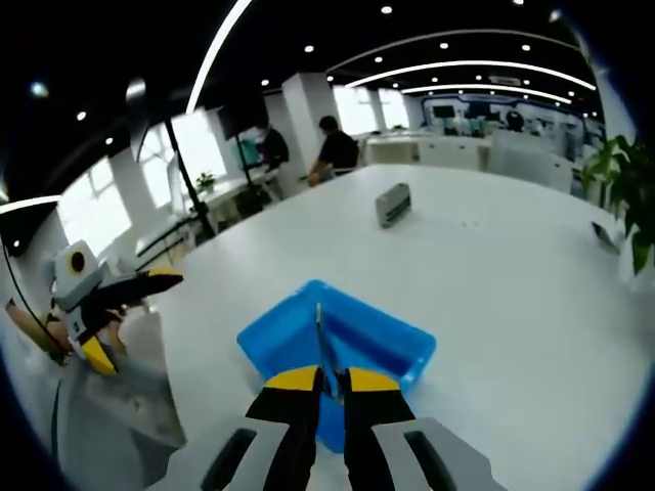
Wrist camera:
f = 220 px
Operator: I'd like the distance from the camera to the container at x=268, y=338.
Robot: 23.8 cm
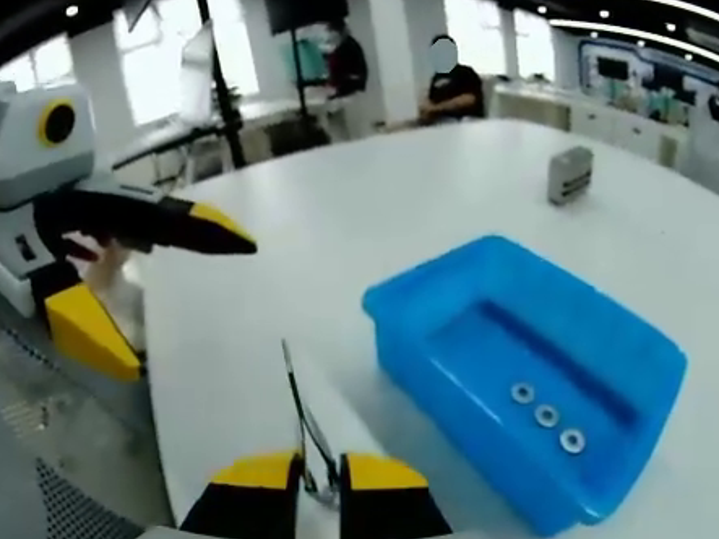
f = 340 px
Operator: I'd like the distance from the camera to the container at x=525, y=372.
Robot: 19.4 cm
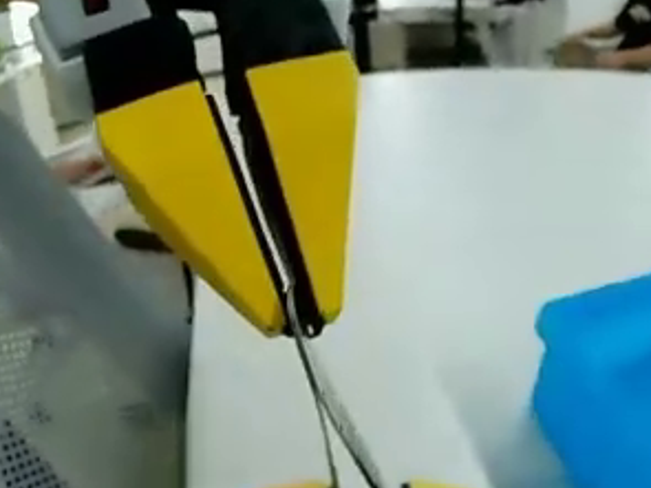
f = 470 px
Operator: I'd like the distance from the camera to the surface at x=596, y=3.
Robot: 300.5 cm
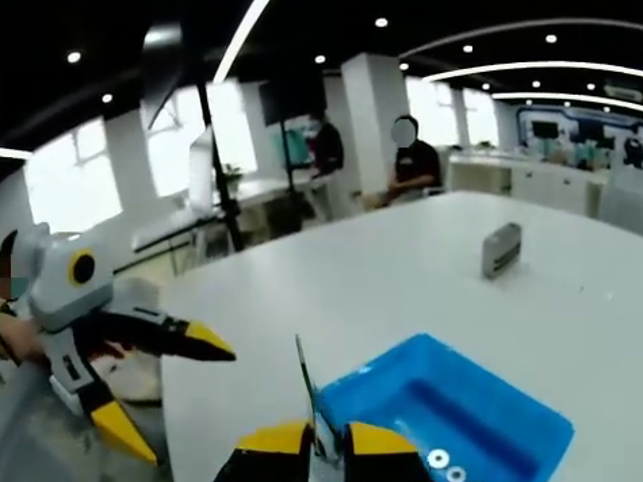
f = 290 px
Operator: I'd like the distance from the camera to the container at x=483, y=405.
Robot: 17.5 cm
